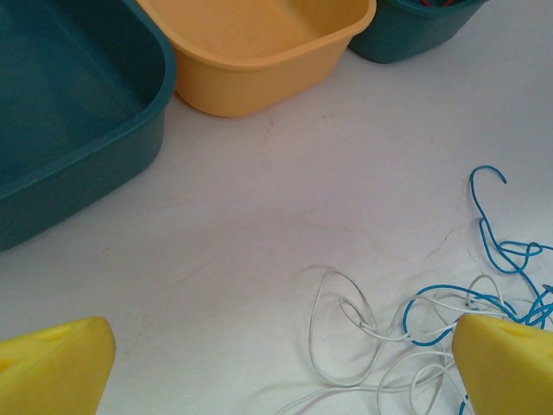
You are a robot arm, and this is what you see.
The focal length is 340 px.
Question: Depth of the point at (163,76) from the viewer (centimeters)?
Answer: 17.8

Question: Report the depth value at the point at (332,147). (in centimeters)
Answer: 25.9

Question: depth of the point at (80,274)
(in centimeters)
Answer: 18.3

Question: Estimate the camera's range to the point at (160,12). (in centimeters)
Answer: 27.1

